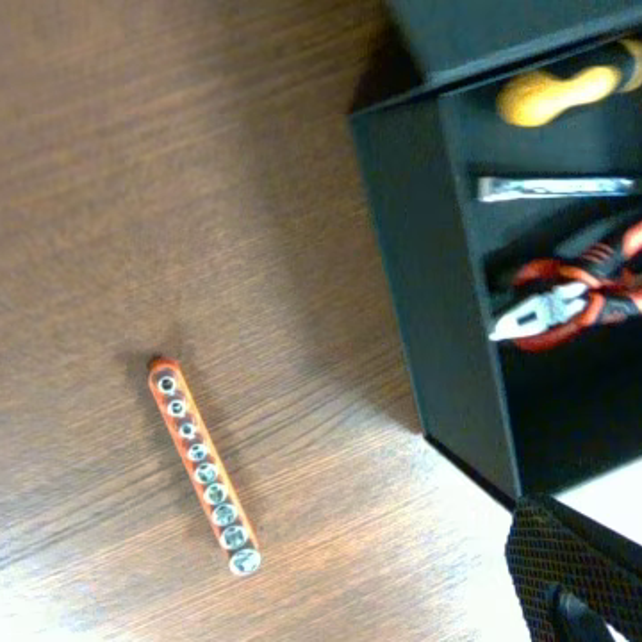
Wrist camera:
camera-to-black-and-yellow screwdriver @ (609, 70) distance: 26 cm
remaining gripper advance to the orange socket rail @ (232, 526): 15 cm
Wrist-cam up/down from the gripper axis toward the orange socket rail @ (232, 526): down
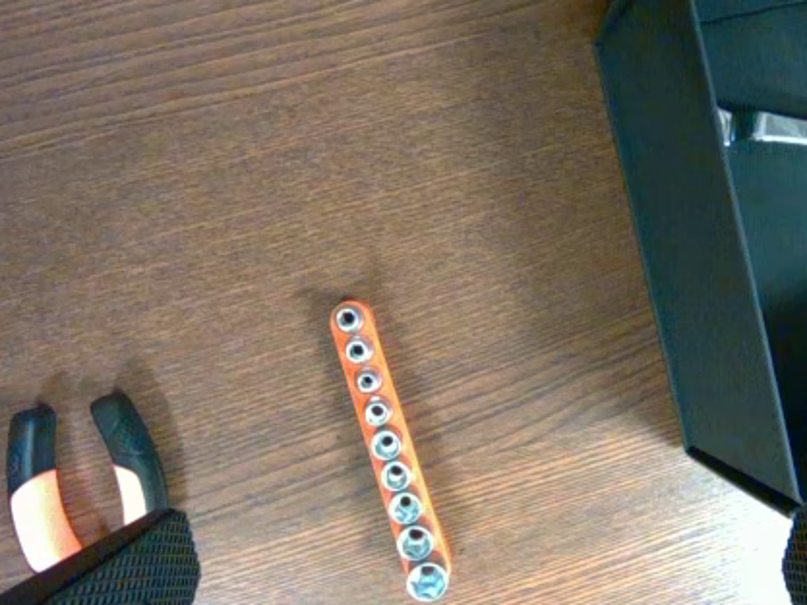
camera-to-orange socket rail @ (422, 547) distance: 24 cm
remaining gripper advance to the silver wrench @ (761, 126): 20 cm
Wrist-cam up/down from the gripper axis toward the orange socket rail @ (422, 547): down
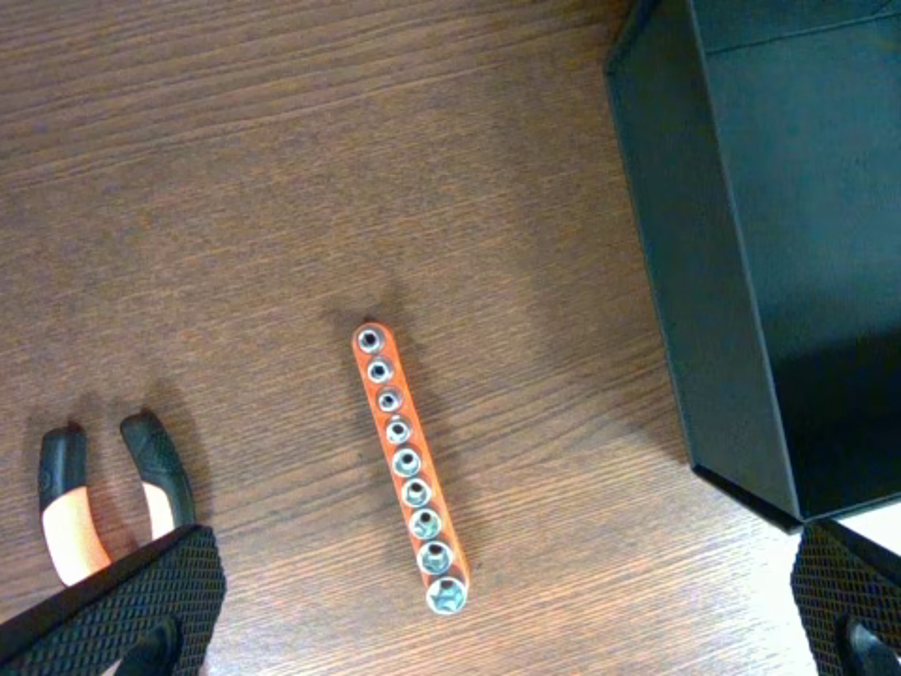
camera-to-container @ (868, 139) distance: 27 cm
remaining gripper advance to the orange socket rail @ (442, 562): 11 cm
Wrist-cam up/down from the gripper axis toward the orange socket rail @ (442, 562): down
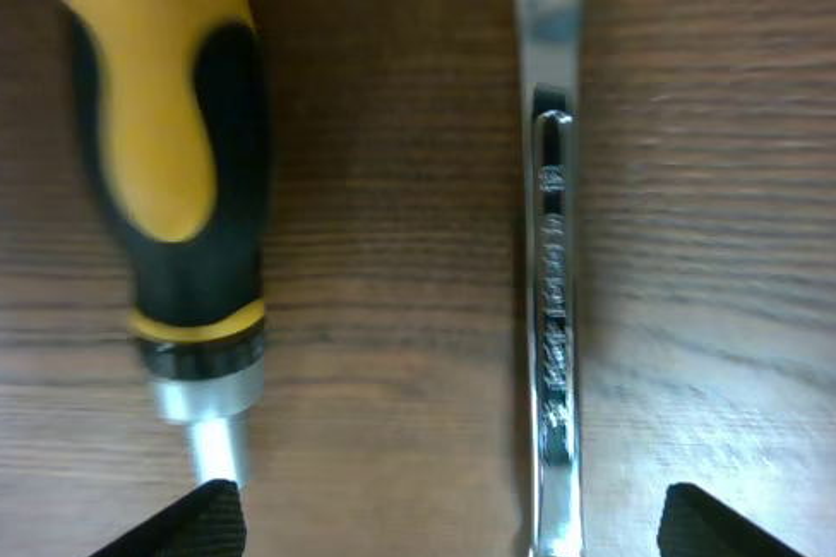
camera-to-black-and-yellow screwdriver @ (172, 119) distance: 8 cm
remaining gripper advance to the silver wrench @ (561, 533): 2 cm
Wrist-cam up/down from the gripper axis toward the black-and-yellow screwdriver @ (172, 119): up
